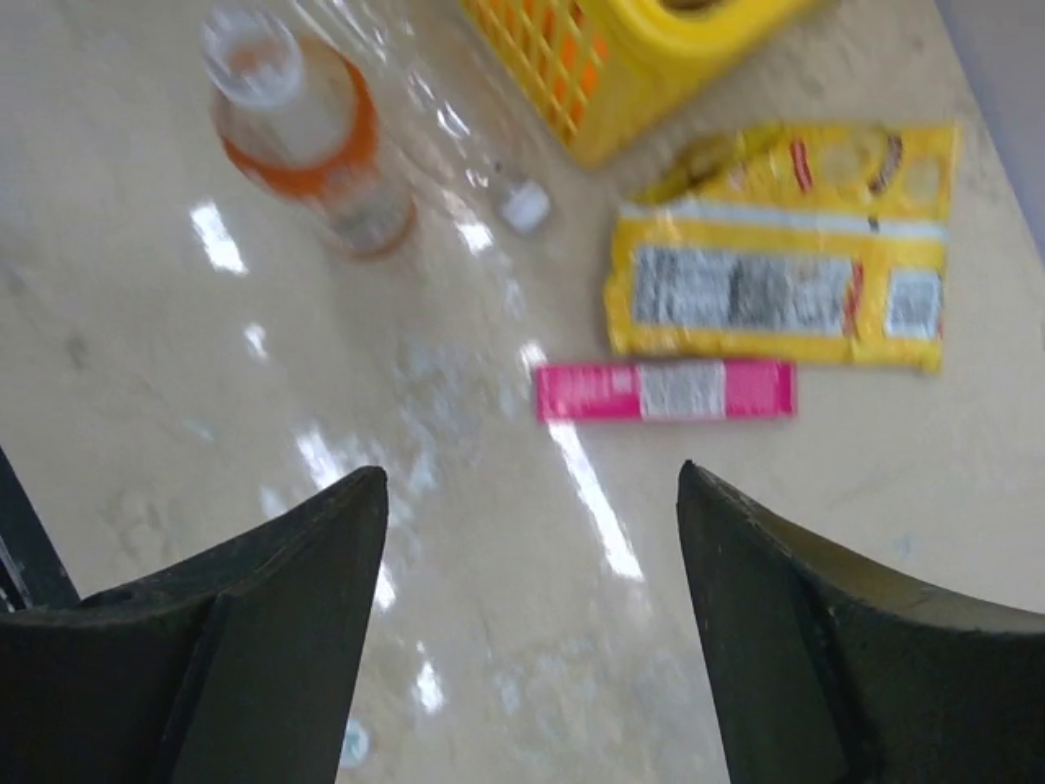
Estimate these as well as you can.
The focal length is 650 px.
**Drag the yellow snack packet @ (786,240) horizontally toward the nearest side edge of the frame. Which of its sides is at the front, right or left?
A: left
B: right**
B: right

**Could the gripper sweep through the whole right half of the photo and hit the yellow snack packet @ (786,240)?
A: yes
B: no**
A: yes

